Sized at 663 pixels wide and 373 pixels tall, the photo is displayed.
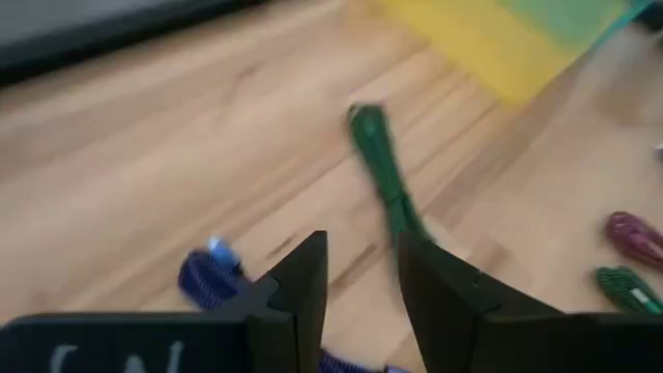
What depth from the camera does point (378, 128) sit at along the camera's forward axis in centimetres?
25.8

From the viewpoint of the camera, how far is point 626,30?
429 mm

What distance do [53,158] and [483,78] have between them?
1.151 feet

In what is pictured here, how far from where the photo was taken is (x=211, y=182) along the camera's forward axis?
217 millimetres

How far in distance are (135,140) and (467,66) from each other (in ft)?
0.974

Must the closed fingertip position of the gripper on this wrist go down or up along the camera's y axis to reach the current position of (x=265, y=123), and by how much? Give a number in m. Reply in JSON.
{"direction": "up", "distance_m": 0.068}

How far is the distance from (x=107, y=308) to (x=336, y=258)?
0.416ft

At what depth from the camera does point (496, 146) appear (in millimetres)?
286

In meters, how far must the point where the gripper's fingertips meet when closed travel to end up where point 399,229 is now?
0.121

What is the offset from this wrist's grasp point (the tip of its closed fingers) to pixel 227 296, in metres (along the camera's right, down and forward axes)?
(-0.068, 0.039, 0.073)

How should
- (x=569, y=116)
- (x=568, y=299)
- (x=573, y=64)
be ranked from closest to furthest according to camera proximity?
1. (x=568, y=299)
2. (x=569, y=116)
3. (x=573, y=64)

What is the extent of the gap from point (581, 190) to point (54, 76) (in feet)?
1.360

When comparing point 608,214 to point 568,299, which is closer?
point 568,299

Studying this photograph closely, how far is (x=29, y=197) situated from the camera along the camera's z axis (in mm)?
190

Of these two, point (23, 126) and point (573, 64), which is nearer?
point (23, 126)

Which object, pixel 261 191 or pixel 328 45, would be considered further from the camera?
pixel 328 45

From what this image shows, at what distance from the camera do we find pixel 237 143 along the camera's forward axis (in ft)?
0.770

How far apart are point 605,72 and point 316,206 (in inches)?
14.93

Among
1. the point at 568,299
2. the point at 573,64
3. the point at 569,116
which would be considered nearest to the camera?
the point at 568,299

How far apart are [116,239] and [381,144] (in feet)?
0.599

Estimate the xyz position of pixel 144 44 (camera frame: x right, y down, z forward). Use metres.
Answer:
(-0.147, -0.113, 0.258)

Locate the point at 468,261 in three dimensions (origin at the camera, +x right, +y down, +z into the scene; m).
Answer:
(0.092, 0.049, 0.230)

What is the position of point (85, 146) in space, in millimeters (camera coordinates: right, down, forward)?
(-158, -27, 211)

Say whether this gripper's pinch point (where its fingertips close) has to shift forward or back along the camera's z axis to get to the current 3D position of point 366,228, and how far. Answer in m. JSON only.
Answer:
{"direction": "forward", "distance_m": 0.116}

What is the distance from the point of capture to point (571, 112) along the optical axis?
328mm

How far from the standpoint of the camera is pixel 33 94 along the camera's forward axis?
0.219 meters

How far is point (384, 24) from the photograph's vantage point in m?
0.332
